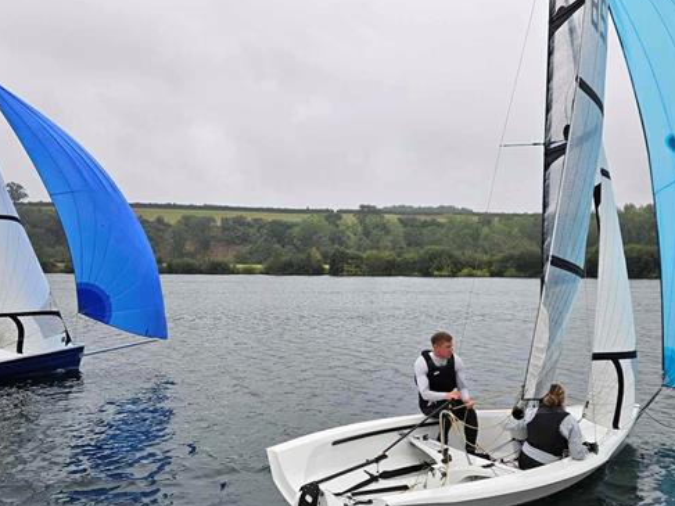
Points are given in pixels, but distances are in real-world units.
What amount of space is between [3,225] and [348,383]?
9.83 meters

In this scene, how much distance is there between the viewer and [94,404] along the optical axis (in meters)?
13.8

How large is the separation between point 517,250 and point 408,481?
3017 inches

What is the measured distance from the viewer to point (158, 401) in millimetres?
14551

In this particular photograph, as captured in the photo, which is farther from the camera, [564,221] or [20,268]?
[20,268]

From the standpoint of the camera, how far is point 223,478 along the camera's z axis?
369 inches

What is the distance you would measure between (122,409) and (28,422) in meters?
2.09

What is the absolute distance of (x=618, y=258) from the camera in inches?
409

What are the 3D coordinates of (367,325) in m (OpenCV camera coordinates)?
(1.45, 3.61, 31.53)

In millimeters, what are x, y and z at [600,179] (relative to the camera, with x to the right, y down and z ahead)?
(3981, -1104, 10077)

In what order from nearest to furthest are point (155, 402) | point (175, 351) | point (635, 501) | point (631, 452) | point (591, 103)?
point (591, 103)
point (635, 501)
point (631, 452)
point (155, 402)
point (175, 351)

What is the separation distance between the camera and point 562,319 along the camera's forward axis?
320 inches

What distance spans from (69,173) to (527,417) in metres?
11.8

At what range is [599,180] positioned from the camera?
1003 cm

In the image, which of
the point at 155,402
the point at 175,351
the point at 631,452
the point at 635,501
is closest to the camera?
the point at 635,501

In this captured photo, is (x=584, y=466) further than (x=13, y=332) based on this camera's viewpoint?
No

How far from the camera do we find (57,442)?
35.1ft

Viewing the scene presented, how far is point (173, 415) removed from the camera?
43.5 ft

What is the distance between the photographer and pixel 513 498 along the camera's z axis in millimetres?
7686

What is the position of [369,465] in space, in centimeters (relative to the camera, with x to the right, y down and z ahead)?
(39, 269, 800)

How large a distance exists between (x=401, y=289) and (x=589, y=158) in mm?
53646

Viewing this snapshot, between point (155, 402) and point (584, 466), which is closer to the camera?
point (584, 466)

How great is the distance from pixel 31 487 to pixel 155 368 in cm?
1038
